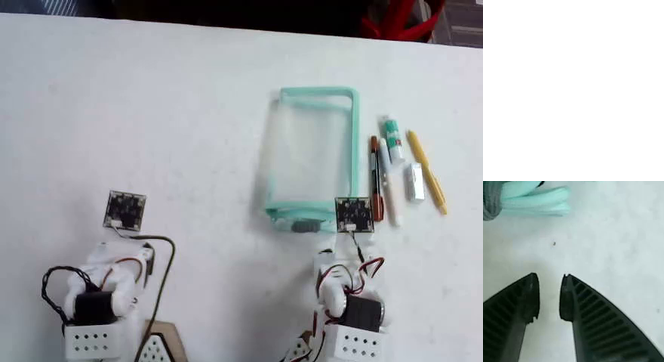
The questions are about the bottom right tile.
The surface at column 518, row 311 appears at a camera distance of 115 mm.
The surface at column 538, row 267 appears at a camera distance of 172 mm.
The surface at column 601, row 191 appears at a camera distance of 175 mm.
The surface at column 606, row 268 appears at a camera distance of 175 mm.
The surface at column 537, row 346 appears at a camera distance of 172 mm.
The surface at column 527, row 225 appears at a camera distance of 172 mm.
